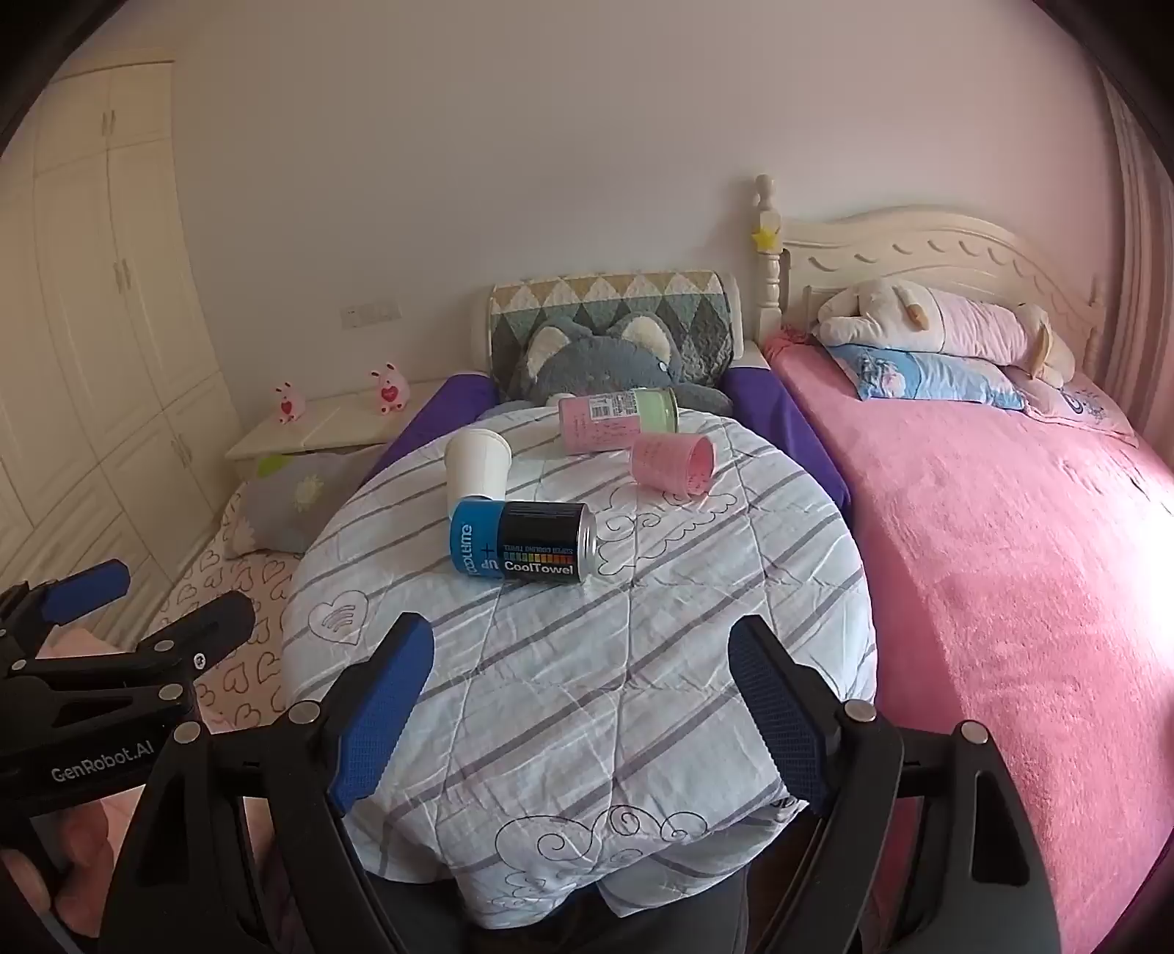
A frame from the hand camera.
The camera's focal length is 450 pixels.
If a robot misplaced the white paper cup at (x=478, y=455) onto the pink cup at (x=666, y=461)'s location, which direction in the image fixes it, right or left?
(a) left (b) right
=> a
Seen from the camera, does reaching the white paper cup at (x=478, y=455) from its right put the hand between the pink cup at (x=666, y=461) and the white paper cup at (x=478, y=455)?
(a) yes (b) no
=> a
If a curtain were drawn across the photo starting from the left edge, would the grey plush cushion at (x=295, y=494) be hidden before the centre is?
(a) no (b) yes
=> b
